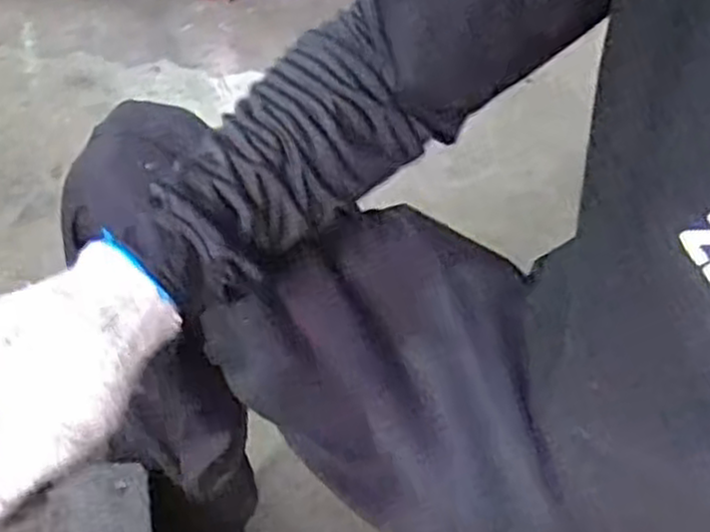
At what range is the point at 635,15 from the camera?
0.30 metres

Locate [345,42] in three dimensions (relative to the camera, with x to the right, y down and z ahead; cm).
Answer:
(-0.8, -11.1, 39.6)

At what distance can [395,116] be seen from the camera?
0.39 m

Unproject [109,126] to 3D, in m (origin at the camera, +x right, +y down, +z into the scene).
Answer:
(-0.169, -0.097, 0.513)

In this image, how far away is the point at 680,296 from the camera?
1.074ft

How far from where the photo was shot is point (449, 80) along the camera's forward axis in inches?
15.11

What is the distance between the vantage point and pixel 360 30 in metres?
0.40

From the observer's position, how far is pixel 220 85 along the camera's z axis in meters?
1.46

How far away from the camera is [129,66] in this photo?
1507mm

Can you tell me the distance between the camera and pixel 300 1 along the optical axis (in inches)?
66.10

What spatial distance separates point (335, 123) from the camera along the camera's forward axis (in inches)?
15.34

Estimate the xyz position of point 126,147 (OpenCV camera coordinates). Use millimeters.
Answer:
(-153, -79, 499)
